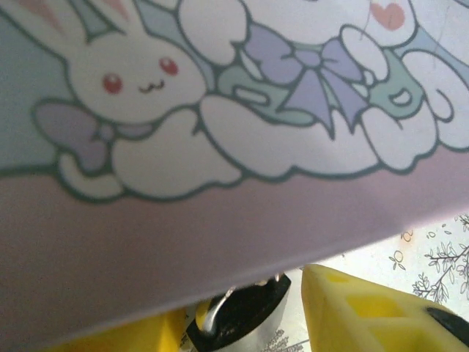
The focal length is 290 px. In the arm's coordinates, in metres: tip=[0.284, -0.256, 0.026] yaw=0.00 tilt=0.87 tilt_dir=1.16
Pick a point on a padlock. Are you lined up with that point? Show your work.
Padlock: at (241, 313)
Spot straight below the gripper: (242, 280)
Gap right in the image ≈ -0.002 m
Gap up in the image ≈ -0.010 m
Image right, in the arm's axes = (cos(yaw), sin(yaw)) = (cos(0.00), sin(0.00)) = (1.000, 0.000)
Image up, in the arm's axes = (-sin(yaw), cos(yaw)) = (0.000, 1.000)
Move = gap right * image right + gap up * image up = -0.002 * (1.000, 0.000) + (-0.010) * (0.000, 1.000) = (-0.002, -0.010) m
New position = tip + move = (0.284, -0.256) + (-0.002, -0.010) = (0.282, -0.266) m
Distance to move = sqrt((-0.002)^2 + (-0.010)^2) = 0.010 m
Lined up (within 0.02 m)? 0.010 < 0.02, so yes
